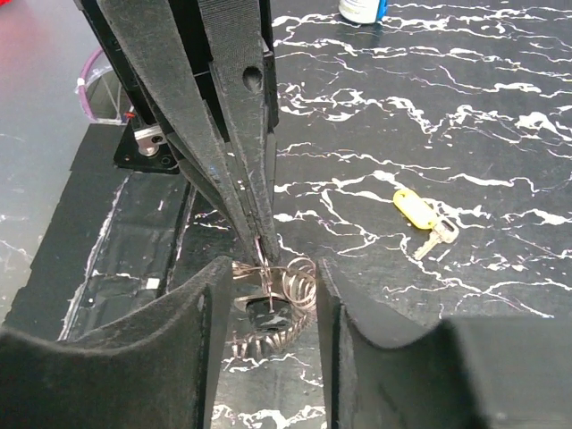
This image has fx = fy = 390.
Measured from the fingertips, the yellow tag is 25.0 cm away.
